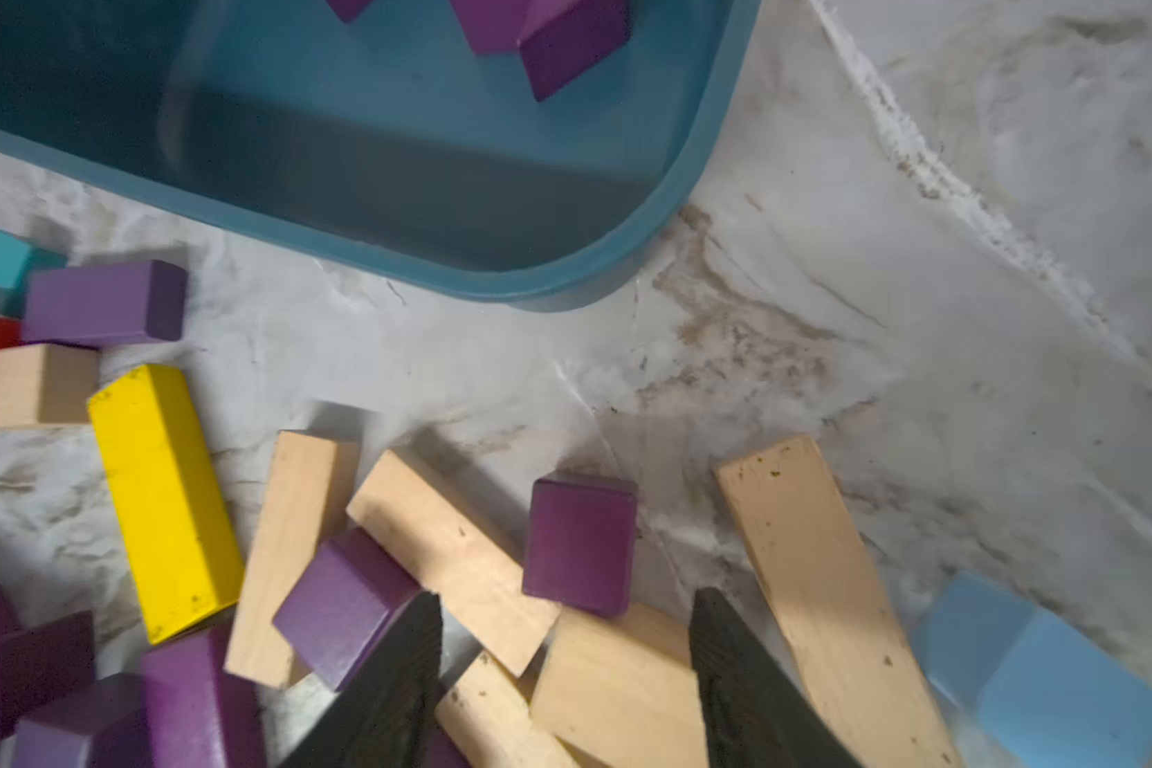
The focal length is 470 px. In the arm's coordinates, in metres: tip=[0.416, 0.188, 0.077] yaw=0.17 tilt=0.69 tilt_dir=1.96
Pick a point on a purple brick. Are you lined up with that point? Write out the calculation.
Purple brick: at (579, 544)
Spot straight below the gripper: (591, 574)
Gap right in the image ≈ -0.004 m
Gap up in the image ≈ 0.008 m
Image right, in the arm's axes = (cos(yaw), sin(yaw)) = (cos(0.17), sin(0.17)) = (0.986, 0.169)
Image up, in the arm's axes = (-sin(yaw), cos(yaw)) = (-0.169, 0.986)
Move = gap right * image right + gap up * image up = -0.004 * (0.986, 0.169) + 0.008 * (-0.169, 0.986) = (-0.005, 0.007) m
Target = tip + move = (0.416, 0.188) + (-0.005, 0.007) = (0.411, 0.195) m
Length of the move = sqrt((-0.005)^2 + 0.007^2) = 0.009 m
Lined up (within 0.02 m)? 0.009 < 0.02, so yes
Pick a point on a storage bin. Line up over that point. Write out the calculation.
Storage bin: at (578, 187)
Spot straight below the gripper: (591, 574)
Gap right in the image ≈ -0.008 m
Gap up in the image ≈ 0.119 m
Image right, in the arm's axes = (cos(yaw), sin(yaw)) = (cos(0.17), sin(0.17)) = (0.986, 0.169)
Image up, in the arm's axes = (-sin(yaw), cos(yaw)) = (-0.169, 0.986)
Move = gap right * image right + gap up * image up = -0.008 * (0.986, 0.169) + 0.119 * (-0.169, 0.986) = (-0.028, 0.116) m
Target = tip + move = (0.416, 0.188) + (-0.028, 0.116) = (0.388, 0.304) m
Length of the move = sqrt((-0.028)^2 + 0.116^2) = 0.119 m
Lined up to begin with (within 0.02 m)? 0.119 >= 0.02, so no
